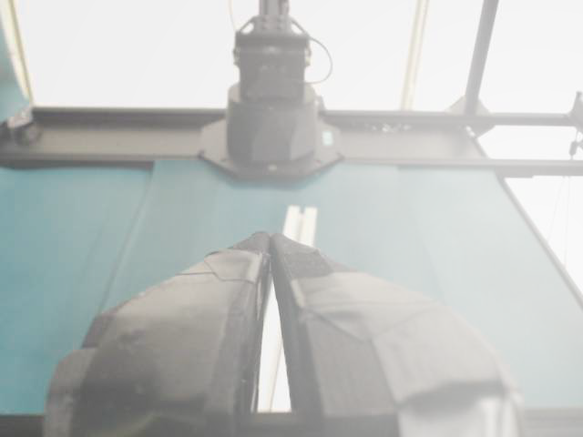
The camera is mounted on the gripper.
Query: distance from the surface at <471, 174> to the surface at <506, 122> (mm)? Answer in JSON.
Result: {"result_mm": 195}
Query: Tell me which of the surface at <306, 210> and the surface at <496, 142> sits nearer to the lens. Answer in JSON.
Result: {"result": "surface at <306, 210>"}
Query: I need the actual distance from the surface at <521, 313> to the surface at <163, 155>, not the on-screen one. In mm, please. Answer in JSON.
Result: {"result_mm": 512}
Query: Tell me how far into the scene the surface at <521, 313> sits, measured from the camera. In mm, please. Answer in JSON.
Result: {"result_mm": 537}
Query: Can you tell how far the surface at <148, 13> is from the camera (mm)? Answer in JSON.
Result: {"result_mm": 982}
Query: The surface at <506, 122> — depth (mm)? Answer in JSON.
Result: {"result_mm": 926}
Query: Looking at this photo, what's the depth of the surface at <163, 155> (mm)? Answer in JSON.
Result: {"result_mm": 819}
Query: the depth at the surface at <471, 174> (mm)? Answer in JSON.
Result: {"result_mm": 789}
